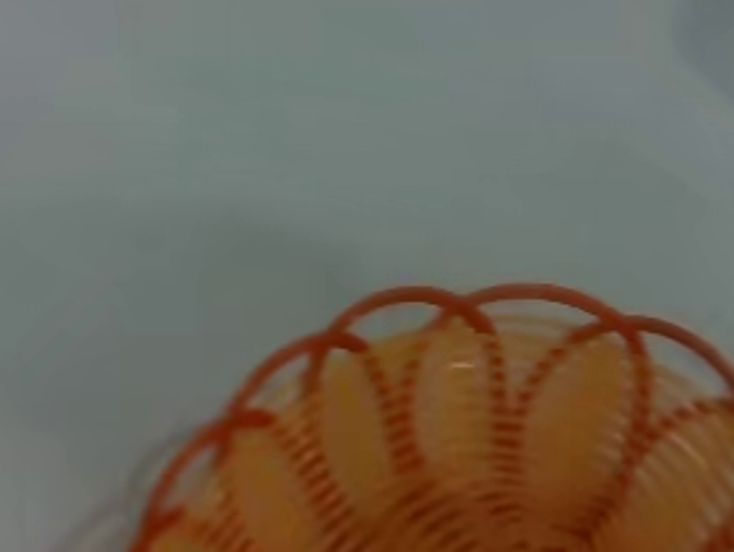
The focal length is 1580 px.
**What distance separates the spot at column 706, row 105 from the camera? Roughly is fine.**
49 centimetres

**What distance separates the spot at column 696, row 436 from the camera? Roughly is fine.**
35 centimetres

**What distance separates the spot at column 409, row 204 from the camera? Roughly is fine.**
42 centimetres

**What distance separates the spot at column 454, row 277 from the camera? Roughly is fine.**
41 centimetres

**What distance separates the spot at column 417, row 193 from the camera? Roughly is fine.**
43 centimetres

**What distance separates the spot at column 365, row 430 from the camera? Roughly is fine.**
33 centimetres

